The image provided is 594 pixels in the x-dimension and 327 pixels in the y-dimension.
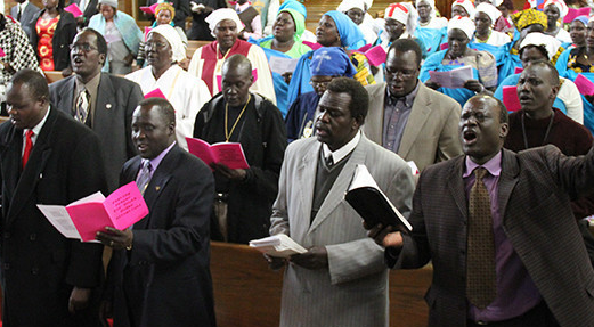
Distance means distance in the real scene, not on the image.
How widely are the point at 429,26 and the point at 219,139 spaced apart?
6.26m

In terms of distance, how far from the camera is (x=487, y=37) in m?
8.74

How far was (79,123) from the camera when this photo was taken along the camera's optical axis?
374cm

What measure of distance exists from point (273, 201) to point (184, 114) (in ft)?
4.17

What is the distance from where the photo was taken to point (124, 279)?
11.6 ft

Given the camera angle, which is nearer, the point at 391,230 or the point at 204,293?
the point at 391,230

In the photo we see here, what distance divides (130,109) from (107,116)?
0.49 feet

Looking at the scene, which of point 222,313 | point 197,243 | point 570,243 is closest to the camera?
point 570,243

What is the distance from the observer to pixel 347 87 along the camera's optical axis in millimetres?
3211

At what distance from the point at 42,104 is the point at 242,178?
3.52 feet

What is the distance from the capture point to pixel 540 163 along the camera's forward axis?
9.45 feet

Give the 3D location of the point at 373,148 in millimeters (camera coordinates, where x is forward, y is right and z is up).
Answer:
(3218, 304, 59)

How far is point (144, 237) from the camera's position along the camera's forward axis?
3288mm

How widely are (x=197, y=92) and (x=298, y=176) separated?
7.79 feet

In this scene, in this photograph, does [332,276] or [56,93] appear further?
[56,93]

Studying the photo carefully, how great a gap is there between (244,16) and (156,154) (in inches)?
286

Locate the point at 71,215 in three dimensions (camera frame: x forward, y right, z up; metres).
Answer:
(2.98, -0.85, -0.20)

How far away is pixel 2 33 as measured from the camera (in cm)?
849

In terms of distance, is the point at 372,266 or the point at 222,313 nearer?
the point at 372,266

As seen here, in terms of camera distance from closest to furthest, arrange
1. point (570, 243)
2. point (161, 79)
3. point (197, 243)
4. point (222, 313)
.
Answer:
point (570, 243)
point (197, 243)
point (222, 313)
point (161, 79)

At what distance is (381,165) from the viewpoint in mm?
3188

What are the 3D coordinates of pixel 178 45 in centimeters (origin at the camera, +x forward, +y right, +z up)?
(594, -88, 88)

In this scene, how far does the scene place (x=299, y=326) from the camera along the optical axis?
321cm
